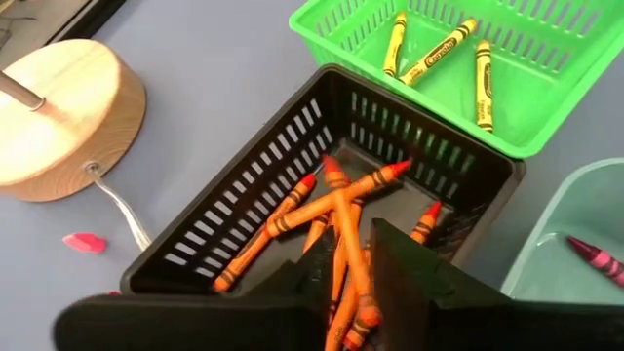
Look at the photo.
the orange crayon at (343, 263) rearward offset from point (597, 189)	40 mm
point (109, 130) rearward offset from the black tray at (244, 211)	53 mm
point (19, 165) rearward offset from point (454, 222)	49 mm
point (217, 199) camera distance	160 mm
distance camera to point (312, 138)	191 mm
